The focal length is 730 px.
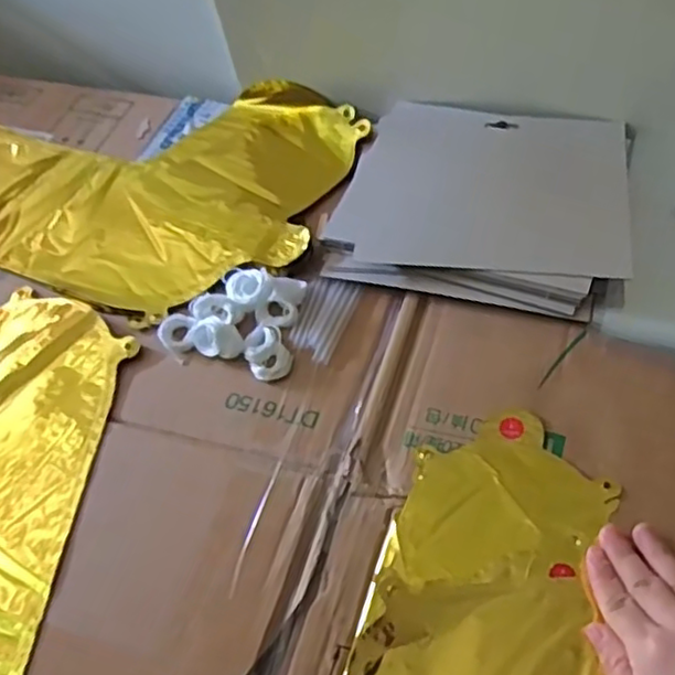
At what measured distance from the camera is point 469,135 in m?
0.598

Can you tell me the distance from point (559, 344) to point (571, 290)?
0.040 metres

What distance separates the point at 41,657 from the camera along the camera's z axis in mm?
402

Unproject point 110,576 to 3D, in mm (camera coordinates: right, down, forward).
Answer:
(-130, 141, 422)

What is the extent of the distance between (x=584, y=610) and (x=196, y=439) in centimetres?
25.8

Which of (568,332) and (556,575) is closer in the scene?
(556,575)

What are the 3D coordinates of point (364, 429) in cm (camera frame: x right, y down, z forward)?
(1.9, 6.2, 46.0)

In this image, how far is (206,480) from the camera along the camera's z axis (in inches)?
17.71

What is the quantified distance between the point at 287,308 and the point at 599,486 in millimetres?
246

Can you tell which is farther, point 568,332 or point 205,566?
point 568,332

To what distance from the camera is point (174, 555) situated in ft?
1.390

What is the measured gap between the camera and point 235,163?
0.635 meters

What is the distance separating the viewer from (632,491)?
406 mm

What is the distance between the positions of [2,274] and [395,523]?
370 millimetres

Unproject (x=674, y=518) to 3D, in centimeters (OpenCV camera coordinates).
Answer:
(19.4, 10.5, 38.9)

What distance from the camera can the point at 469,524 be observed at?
1.338ft

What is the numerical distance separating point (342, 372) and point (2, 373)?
0.231 metres

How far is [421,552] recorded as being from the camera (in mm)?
402

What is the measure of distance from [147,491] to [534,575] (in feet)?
0.783

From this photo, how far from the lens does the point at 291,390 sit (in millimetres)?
486

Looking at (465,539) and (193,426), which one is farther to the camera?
(193,426)
